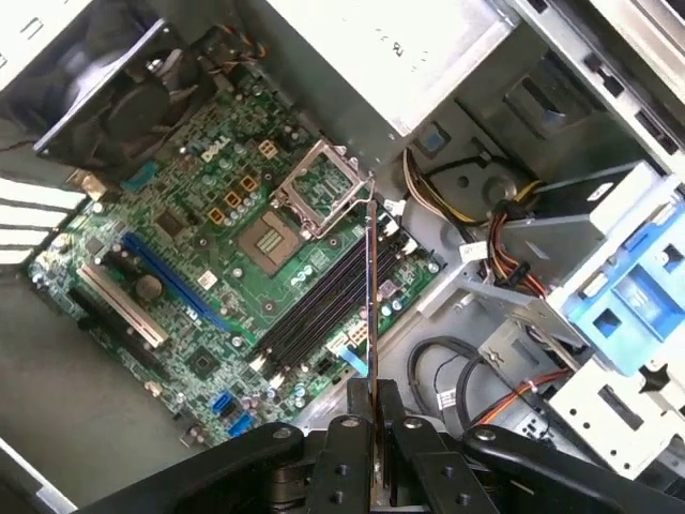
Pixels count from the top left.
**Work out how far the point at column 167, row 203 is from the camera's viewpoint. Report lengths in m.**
0.343 meters

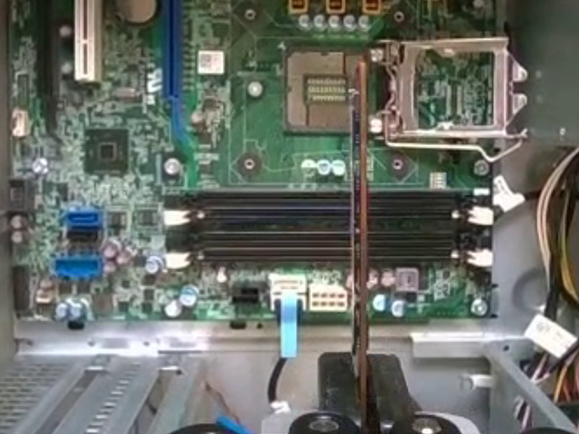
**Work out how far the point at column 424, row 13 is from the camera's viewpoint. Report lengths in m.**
0.340 meters

